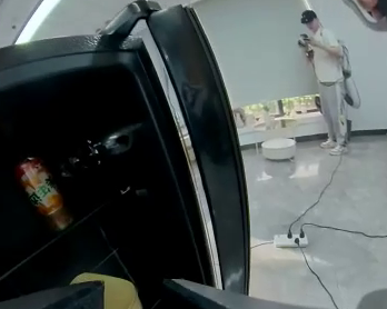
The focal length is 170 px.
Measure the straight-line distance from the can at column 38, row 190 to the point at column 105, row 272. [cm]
28.9 cm
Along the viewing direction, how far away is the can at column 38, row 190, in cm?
20.1 cm
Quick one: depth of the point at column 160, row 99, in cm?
16.9 cm
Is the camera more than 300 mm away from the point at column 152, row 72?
no
